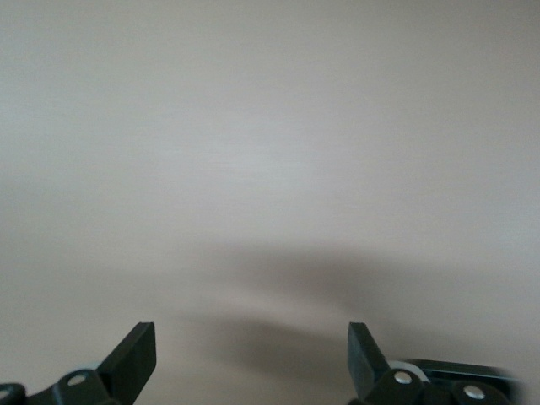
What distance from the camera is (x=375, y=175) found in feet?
0.791

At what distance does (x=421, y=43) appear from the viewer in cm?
23.5

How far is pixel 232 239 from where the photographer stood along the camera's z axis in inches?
9.92

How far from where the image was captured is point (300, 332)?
0.815ft

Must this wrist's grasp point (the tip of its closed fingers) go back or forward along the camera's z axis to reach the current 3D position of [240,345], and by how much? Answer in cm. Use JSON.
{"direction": "forward", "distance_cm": 8.8}

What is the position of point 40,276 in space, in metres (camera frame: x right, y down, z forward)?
(-0.192, 0.058, 0.267)

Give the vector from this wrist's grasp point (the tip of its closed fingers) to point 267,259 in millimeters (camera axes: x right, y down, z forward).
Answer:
(6, -22, 86)

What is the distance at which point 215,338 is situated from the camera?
254 mm

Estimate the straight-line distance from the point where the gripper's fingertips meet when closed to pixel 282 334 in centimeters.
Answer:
9.4

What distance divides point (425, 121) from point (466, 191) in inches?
2.31

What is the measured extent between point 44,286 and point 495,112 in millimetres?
374

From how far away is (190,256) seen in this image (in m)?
0.255

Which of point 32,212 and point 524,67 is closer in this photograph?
point 524,67

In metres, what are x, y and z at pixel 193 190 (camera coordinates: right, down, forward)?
(-0.061, -0.012, 0.254)

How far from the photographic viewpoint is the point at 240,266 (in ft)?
0.826

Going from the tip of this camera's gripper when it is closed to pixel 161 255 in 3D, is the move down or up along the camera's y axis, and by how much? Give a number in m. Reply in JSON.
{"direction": "up", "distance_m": 0.024}

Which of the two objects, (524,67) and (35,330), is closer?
(524,67)

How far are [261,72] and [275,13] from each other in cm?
4.5

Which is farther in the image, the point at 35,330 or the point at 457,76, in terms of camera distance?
the point at 35,330

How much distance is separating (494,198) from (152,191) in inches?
10.08

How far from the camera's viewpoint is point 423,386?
0.101 m

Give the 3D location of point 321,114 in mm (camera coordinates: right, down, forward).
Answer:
(37, -69, 244)

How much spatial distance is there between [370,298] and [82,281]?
0.751ft

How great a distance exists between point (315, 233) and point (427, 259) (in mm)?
83

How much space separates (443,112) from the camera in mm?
235
